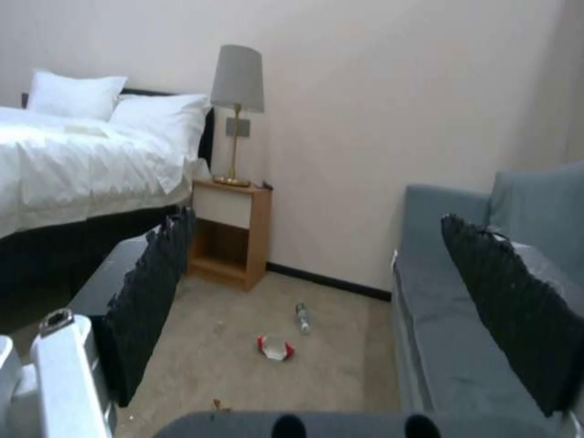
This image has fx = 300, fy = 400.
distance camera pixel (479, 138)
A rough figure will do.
Around 1.68 m
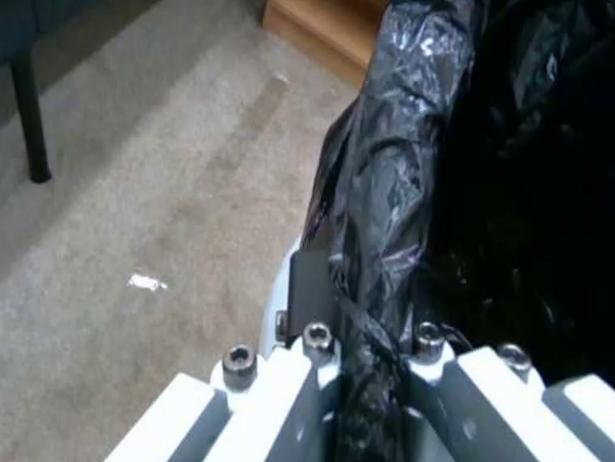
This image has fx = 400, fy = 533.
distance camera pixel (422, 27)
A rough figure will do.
Around 0.12 m
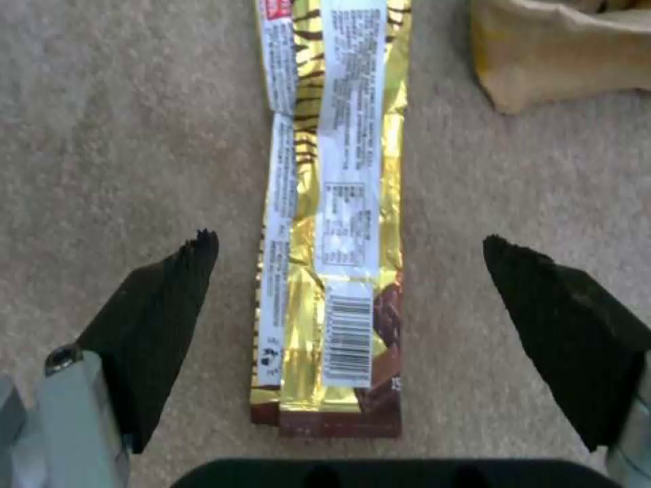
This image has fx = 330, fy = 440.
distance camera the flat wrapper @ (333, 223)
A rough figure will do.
Around 0.17 m
